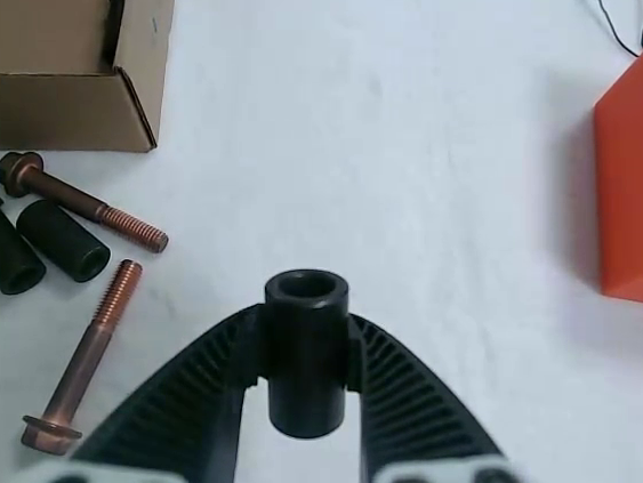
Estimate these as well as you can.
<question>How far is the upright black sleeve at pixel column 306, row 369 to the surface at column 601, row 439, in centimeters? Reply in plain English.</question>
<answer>Straight-line distance, the upright black sleeve at pixel column 306, row 369 to the surface at column 601, row 439: 14.2 cm.</answer>
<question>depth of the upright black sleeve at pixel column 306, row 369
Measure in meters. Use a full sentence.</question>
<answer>From the lens, the upright black sleeve at pixel column 306, row 369 is about 0.125 m away.</answer>
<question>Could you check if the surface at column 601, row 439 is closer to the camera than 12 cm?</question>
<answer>no</answer>
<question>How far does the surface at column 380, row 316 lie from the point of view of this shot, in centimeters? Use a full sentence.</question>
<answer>The camera sees the surface at column 380, row 316 at a depth of 21.2 cm.</answer>
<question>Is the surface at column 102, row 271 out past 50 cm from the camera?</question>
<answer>no</answer>
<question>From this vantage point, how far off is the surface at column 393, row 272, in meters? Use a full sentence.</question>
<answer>The z-distance from the camera to the surface at column 393, row 272 is 0.219 m.</answer>
